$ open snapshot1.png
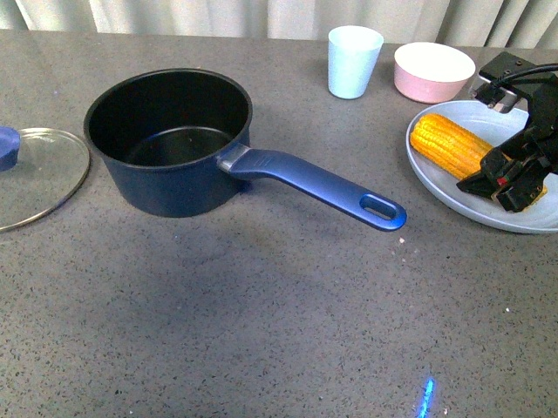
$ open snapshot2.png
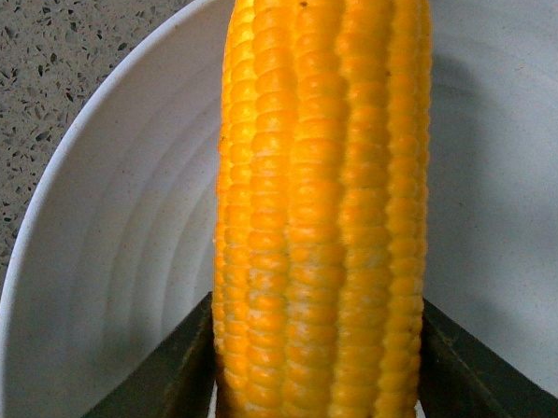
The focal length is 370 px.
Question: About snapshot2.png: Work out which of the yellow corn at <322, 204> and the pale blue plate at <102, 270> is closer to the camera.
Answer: The yellow corn.

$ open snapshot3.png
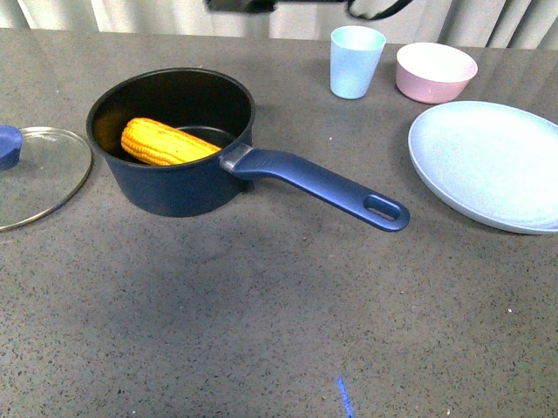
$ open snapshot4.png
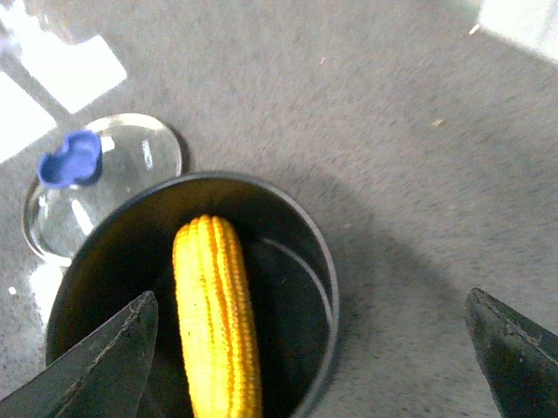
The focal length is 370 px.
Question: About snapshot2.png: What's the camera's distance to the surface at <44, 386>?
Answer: 8.8 cm.

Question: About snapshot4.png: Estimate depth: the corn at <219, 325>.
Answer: 23.2 cm.

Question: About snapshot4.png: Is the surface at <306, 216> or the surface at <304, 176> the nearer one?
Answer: The surface at <306, 216>.

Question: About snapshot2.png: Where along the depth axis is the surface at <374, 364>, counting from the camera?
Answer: 7.0 cm.

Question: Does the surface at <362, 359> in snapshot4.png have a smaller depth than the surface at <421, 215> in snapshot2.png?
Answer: No.

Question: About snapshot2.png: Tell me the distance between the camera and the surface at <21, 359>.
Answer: 8.5 cm.

